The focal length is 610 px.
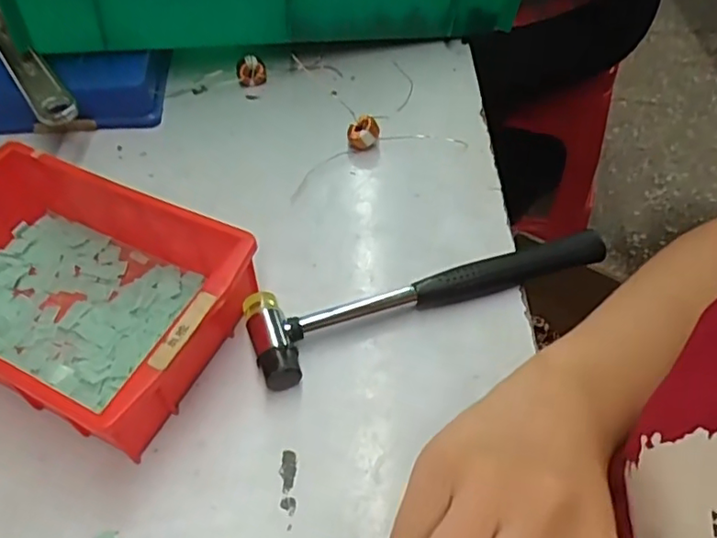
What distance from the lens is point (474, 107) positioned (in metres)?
0.511

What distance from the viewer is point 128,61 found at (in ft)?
1.641

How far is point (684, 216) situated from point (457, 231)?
116.2 cm

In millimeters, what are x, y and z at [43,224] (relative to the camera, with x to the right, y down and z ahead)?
(-224, -32, 431)

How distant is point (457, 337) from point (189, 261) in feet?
0.590

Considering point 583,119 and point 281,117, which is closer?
point 281,117

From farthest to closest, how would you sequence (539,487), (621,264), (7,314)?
(621,264)
(7,314)
(539,487)

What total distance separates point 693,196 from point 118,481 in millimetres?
1443

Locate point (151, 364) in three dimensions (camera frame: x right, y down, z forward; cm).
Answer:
(-10.3, 4.7, 30.0)

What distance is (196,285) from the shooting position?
39.9 centimetres

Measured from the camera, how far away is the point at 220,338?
1.215ft

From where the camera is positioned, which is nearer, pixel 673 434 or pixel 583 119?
pixel 673 434

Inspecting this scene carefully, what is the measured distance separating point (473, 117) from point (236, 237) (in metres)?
0.243

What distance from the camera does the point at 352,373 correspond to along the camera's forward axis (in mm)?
366

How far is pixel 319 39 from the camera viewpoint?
0.550 metres

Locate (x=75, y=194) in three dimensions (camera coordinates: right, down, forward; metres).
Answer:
(-0.185, -0.049, 0.396)

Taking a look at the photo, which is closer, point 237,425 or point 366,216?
point 237,425

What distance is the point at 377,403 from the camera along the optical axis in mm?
353

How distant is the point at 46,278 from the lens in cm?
40.3

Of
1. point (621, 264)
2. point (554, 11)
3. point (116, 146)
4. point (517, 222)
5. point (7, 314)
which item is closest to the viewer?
point (7, 314)

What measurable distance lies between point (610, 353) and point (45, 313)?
13.19 inches

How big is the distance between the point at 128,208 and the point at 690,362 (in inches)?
12.51

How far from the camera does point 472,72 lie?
55.2 cm
